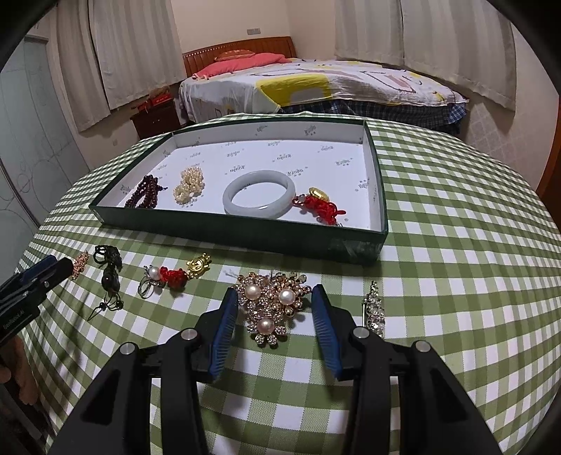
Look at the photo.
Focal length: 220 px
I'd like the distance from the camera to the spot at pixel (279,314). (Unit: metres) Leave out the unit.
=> 0.119
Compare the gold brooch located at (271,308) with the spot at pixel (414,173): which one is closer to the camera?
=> gold brooch located at (271,308)
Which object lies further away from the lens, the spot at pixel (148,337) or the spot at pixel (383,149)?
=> spot at pixel (383,149)
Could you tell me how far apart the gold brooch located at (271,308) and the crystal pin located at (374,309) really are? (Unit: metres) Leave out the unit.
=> 0.060
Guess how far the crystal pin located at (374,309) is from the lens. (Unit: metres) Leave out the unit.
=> 0.111
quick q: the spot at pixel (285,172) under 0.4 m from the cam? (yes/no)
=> yes
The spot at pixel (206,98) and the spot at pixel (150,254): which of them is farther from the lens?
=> spot at pixel (206,98)
